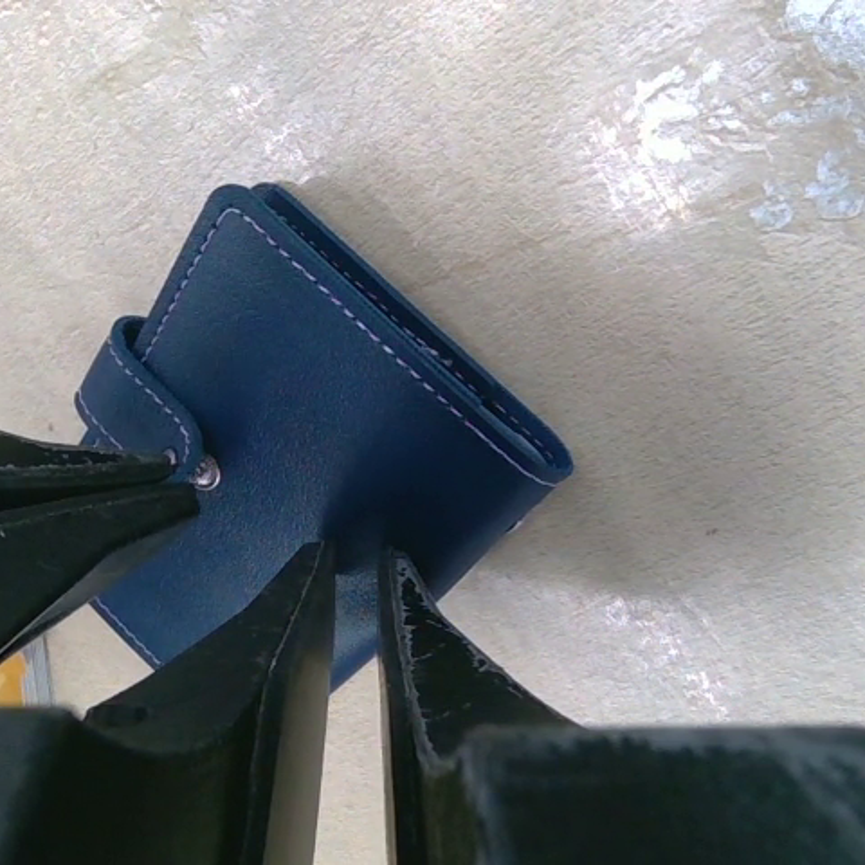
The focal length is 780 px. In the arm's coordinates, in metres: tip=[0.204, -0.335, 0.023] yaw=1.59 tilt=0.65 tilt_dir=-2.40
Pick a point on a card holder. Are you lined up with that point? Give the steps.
Card holder: at (345, 437)
Spot straight below the gripper: (387, 536)
Offset right in the image ~ -0.002 m
Offset up in the image ~ 0.026 m
Image right, in the arm's axes = (cos(yaw), sin(yaw)) = (cos(1.59), sin(1.59)) = (-0.019, 1.000)
Image up, in the arm's axes = (-sin(yaw), cos(yaw)) = (-1.000, -0.019)
Move = offset right * image right + offset up * image up = -0.002 * (-0.019, 1.000) + 0.026 * (-1.000, -0.019) = (-0.026, -0.002) m
Goal = tip + move = (0.204, -0.335) + (-0.026, -0.002) = (0.178, -0.337) m
Distance to move = sqrt((-0.026)**2 + (-0.002)**2) = 0.026 m
Lined up (within 0.02 m)? 0.026 >= 0.02, so no
